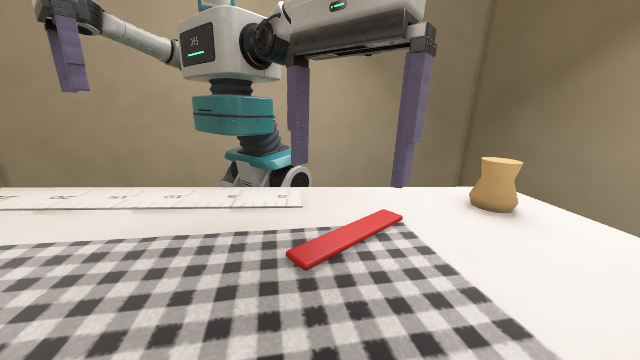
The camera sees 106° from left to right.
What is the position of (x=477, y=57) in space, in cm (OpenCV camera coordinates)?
(136.5, -106.2, 210.9)

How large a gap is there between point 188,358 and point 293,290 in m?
0.084

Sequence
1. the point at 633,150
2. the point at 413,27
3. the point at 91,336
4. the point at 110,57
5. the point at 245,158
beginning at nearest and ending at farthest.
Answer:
1. the point at 91,336
2. the point at 413,27
3. the point at 245,158
4. the point at 633,150
5. the point at 110,57

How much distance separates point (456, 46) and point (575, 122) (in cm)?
108.6

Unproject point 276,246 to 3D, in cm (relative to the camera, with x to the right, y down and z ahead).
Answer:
(-4.9, 7.5, 27.3)

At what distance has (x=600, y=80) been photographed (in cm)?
129.3

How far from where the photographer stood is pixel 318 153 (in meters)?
2.207

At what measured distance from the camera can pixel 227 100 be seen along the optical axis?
2.303 feet

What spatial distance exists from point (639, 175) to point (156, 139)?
119.23 inches

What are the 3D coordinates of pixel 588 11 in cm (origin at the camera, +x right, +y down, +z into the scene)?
(148.6, -93.2, 134.6)

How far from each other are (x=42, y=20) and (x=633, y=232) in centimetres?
222.8

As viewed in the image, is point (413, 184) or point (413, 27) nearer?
point (413, 27)

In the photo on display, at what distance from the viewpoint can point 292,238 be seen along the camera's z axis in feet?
0.952

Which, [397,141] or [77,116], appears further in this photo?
[77,116]

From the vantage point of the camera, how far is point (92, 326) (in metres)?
0.168

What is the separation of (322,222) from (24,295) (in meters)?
0.280

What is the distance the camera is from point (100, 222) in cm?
31.8

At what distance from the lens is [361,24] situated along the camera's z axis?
0.703ft

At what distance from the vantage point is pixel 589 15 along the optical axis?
1342mm

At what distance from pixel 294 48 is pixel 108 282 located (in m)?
0.285

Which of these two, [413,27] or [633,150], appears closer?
[413,27]

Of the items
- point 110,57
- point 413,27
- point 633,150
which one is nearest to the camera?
point 413,27

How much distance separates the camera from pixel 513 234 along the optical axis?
319mm
